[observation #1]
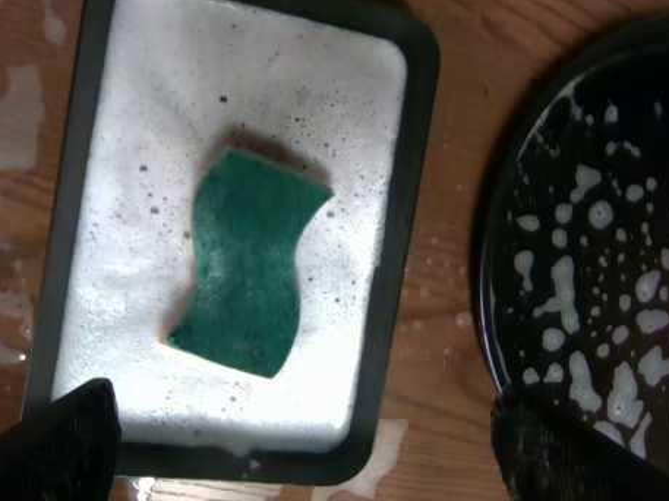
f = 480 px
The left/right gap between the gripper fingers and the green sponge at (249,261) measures 31 mm to the left.
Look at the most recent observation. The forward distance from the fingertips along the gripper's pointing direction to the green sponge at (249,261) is 157 mm.
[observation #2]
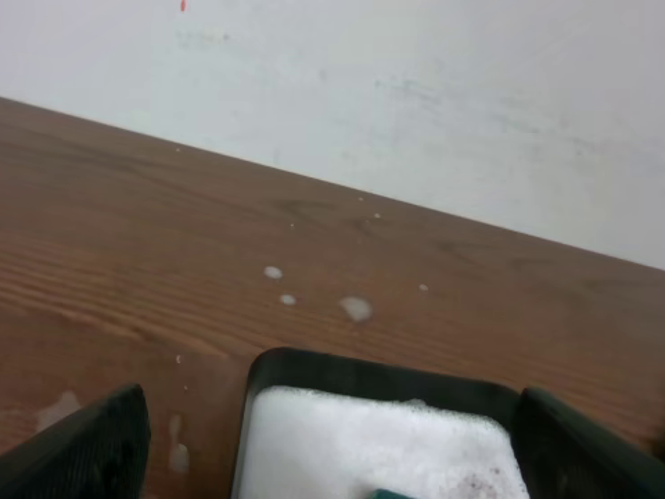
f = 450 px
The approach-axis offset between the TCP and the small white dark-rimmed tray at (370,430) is 128 mm.
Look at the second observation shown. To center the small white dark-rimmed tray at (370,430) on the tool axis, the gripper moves 24 mm to the right and 148 mm down.
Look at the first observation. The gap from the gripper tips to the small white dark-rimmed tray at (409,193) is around 220 mm.
